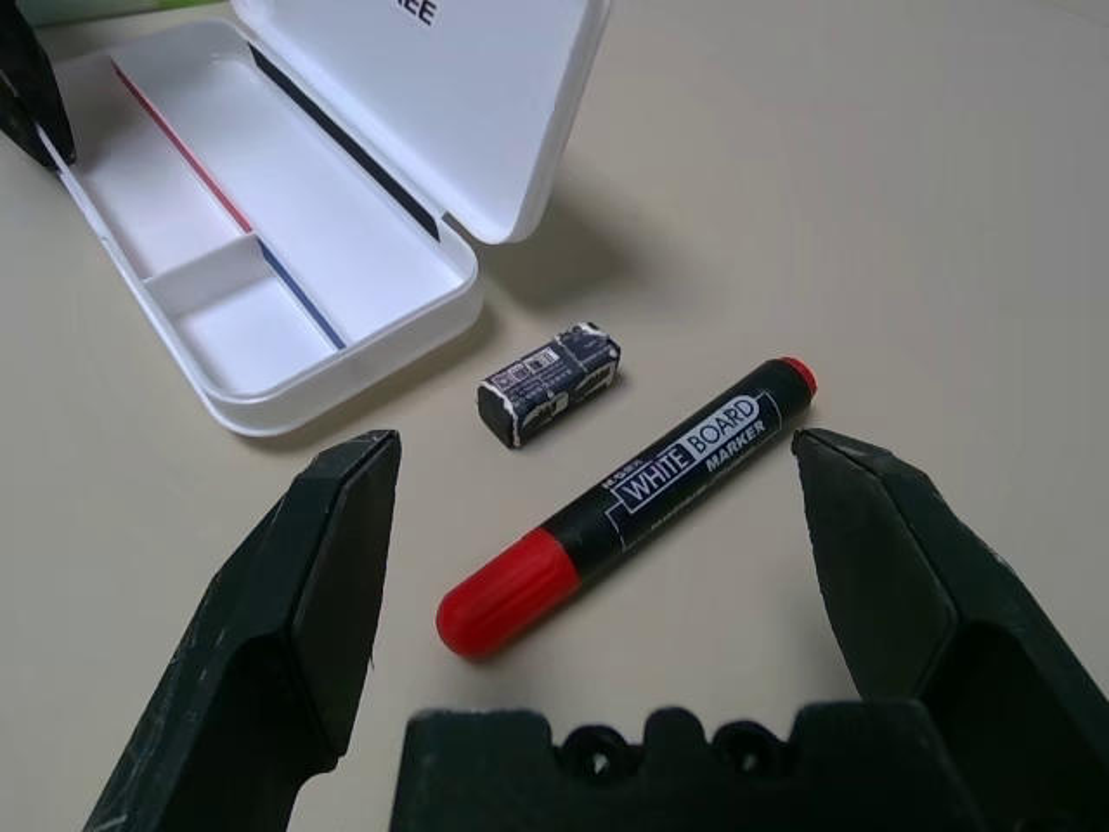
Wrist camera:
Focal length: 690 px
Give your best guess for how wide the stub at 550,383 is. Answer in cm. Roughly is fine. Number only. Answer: 2
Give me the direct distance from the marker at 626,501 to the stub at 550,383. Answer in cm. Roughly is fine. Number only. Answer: 4
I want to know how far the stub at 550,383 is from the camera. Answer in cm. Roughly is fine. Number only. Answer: 19
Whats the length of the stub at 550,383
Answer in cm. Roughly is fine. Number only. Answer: 4
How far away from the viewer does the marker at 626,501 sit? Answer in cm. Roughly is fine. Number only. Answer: 17
